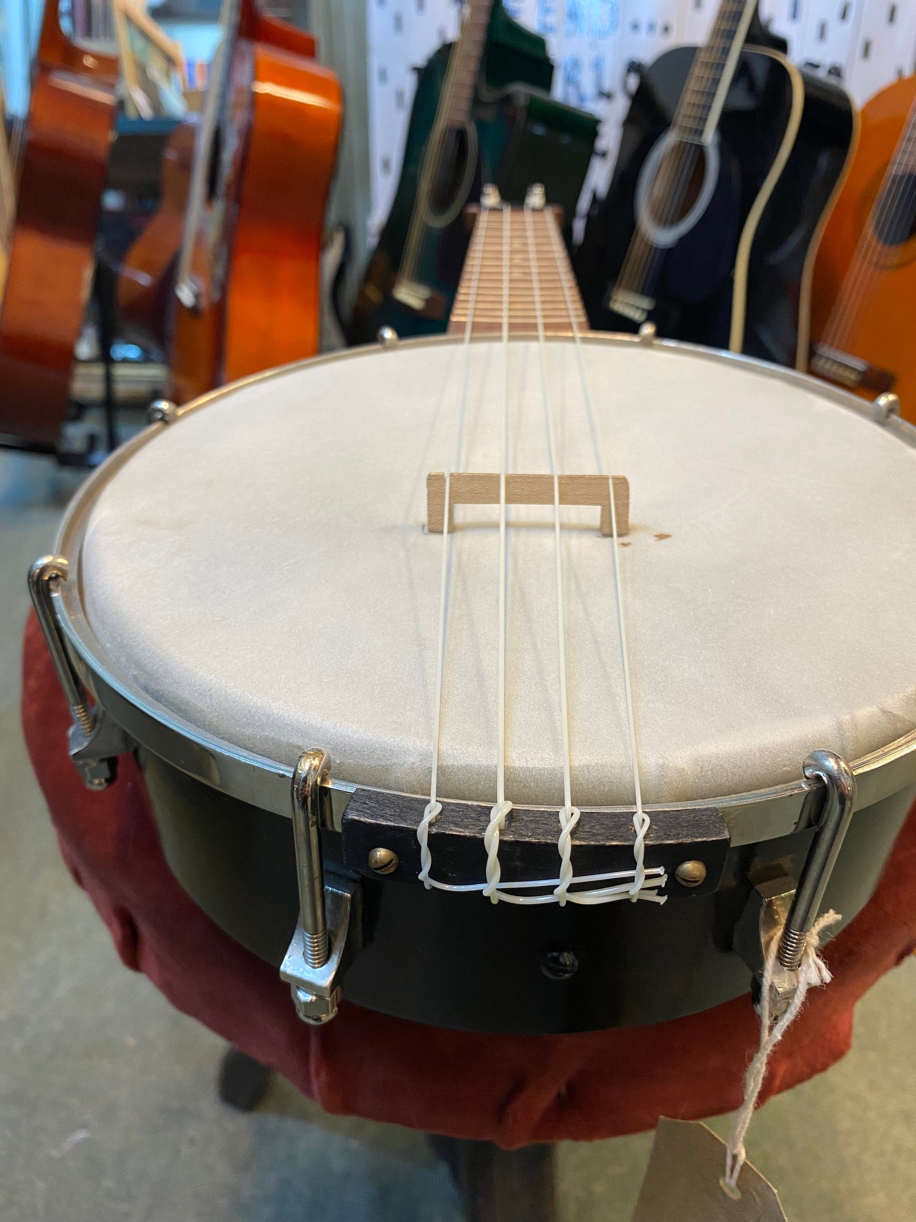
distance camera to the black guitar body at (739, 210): 1261 mm
